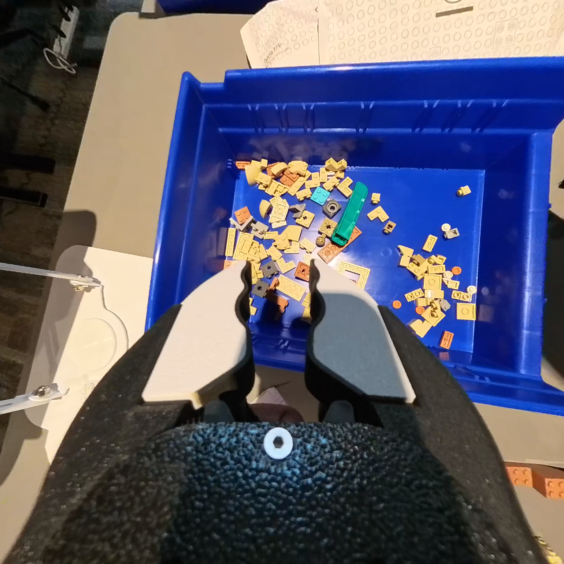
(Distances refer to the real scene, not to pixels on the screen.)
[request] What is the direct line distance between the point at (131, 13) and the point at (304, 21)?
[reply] approx 26.5 centimetres
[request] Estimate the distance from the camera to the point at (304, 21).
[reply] Somewhere near 23.2 centimetres.
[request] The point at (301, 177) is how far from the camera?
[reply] The point at (301, 177) sits about 26.1 centimetres away.
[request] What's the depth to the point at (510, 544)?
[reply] About 4.0 centimetres from the camera.
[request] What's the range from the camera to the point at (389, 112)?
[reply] Approximately 19.2 centimetres.
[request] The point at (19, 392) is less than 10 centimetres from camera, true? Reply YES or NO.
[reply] NO.
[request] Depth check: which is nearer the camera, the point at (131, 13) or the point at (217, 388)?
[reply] I'd say the point at (217, 388).
